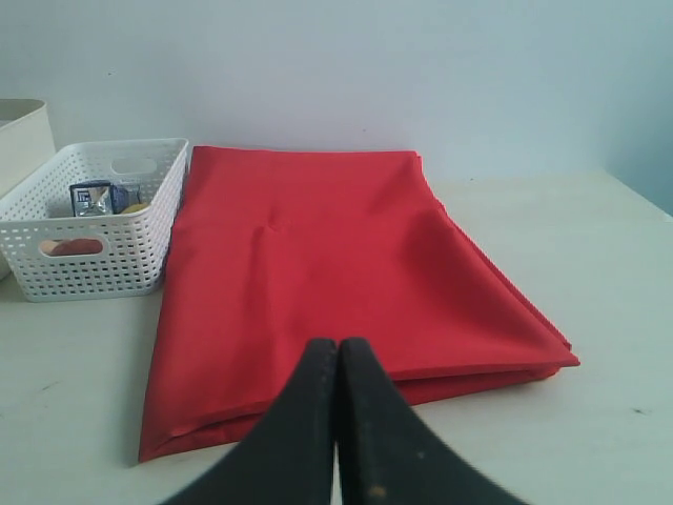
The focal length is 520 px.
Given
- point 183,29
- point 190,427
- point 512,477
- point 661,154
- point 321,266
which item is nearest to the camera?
point 512,477

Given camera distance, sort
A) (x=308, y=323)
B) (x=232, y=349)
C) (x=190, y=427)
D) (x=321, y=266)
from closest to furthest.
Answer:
(x=190, y=427) → (x=232, y=349) → (x=308, y=323) → (x=321, y=266)

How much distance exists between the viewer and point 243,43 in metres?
0.604

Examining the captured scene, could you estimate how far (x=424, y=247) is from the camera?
0.532m

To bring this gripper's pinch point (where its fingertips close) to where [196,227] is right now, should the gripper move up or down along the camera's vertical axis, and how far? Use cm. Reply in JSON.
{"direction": "up", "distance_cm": 3.9}

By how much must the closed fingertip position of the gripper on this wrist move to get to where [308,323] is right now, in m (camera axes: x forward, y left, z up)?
(0.317, 0.024, -0.043)

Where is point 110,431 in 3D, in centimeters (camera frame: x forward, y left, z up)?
(35.4, 15.2, -13.5)

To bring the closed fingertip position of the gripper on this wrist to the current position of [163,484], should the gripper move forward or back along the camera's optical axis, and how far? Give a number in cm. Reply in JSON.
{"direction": "forward", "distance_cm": 19.4}

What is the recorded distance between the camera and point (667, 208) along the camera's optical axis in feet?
2.473

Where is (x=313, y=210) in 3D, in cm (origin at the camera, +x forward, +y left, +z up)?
(60.3, 2.4, 2.5)

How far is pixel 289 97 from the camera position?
639 mm

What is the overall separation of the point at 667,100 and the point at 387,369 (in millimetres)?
559

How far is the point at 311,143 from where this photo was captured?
2.203 ft

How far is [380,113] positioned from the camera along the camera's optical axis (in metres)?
0.656

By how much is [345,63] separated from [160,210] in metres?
0.282

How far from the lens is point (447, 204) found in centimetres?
64.1

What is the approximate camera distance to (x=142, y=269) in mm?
483

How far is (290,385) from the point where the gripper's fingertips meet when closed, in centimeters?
3.0

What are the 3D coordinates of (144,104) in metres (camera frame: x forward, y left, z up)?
(0.634, 0.231, 0.155)

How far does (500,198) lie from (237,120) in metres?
0.344

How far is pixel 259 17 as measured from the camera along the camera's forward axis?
1.936 ft

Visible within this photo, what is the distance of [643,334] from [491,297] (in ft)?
0.400

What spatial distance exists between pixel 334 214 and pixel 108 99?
30.7 centimetres

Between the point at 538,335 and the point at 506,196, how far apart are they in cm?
30.5

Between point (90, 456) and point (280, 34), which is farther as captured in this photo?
point (280, 34)

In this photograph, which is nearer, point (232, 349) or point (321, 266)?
point (232, 349)

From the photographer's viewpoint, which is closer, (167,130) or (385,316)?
(385,316)
